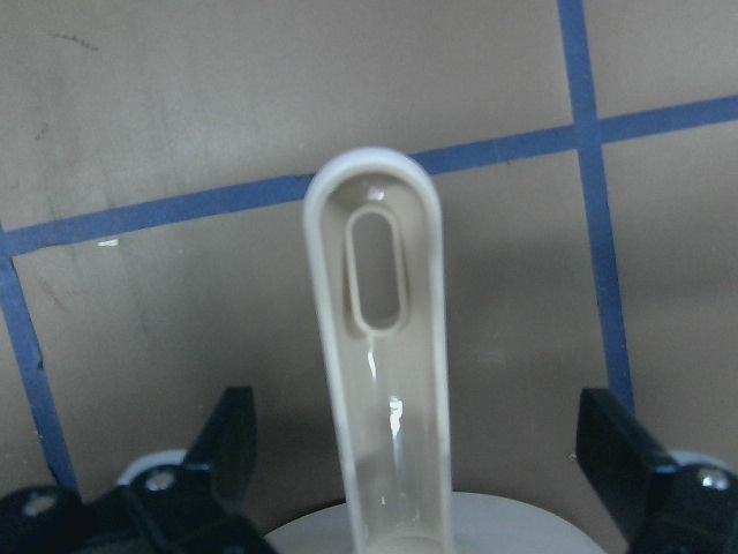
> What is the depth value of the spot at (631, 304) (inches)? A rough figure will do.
About 9 inches.
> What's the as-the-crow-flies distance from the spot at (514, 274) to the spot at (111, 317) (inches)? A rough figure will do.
About 6 inches.
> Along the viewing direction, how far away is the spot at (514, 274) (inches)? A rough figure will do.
About 9 inches.
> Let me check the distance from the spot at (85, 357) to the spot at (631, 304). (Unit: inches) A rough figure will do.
About 9 inches.
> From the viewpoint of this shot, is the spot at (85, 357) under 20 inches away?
Yes.
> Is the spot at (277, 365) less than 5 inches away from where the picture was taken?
No.
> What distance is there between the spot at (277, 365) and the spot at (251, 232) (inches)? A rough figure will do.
About 2 inches.
